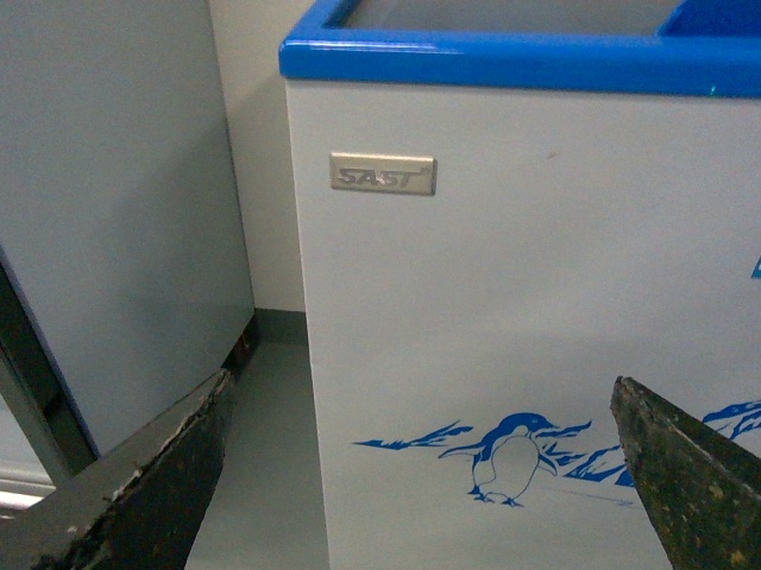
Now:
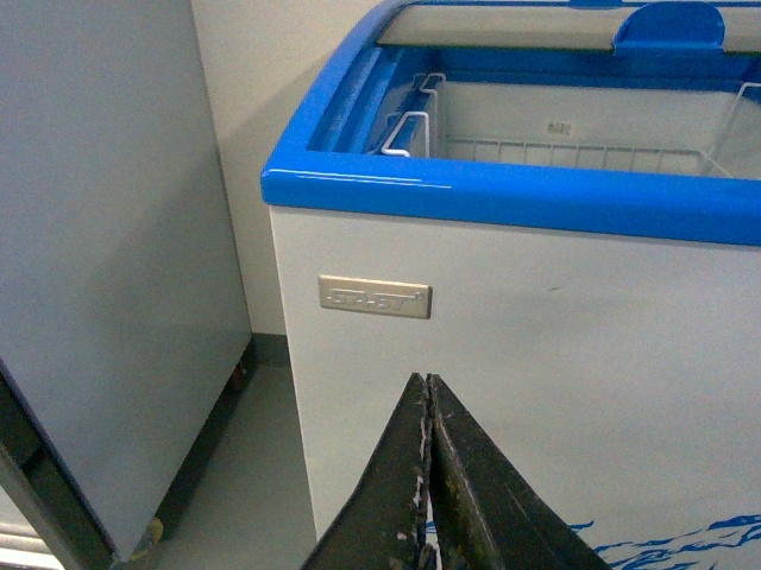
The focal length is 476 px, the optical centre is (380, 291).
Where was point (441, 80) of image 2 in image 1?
hidden
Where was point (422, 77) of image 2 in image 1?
hidden
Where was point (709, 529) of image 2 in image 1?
hidden
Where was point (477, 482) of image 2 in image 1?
on the gripper
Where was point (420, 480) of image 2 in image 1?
on the gripper
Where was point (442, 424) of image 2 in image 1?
on the gripper
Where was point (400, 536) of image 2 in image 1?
on the gripper
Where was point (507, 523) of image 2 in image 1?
on the gripper
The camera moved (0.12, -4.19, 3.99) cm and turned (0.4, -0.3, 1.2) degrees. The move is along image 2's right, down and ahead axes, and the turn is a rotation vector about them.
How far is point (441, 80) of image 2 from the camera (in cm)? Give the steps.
Match in image 1: hidden, so can't triangulate
Depth ≈ 65.4 cm
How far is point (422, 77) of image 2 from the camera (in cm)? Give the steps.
Match in image 1: hidden, so can't triangulate
Depth ≈ 57.9 cm
